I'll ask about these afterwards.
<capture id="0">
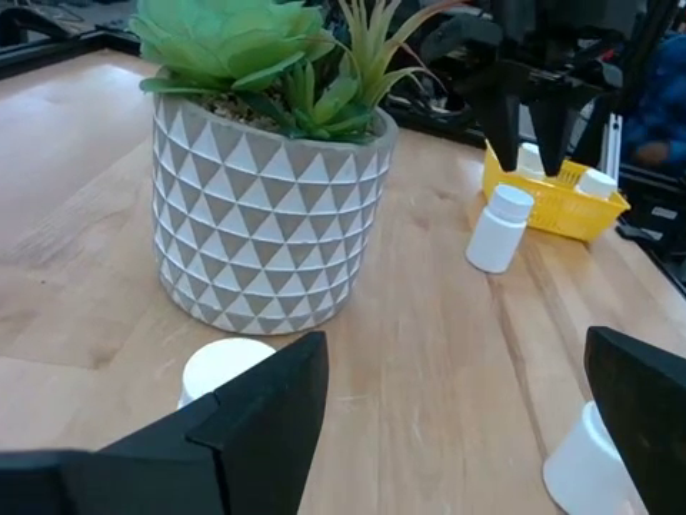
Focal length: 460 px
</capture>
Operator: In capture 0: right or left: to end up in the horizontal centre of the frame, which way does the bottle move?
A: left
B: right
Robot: A
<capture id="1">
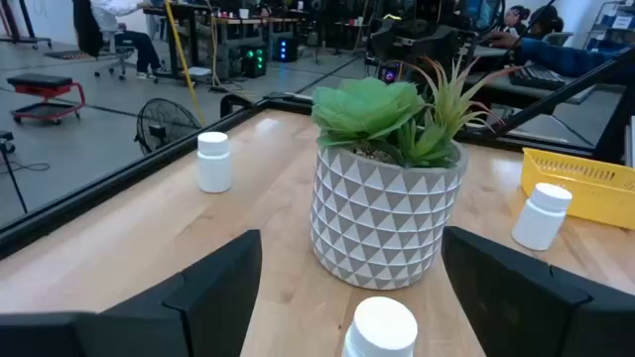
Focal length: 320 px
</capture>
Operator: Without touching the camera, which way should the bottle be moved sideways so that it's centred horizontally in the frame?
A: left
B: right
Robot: B
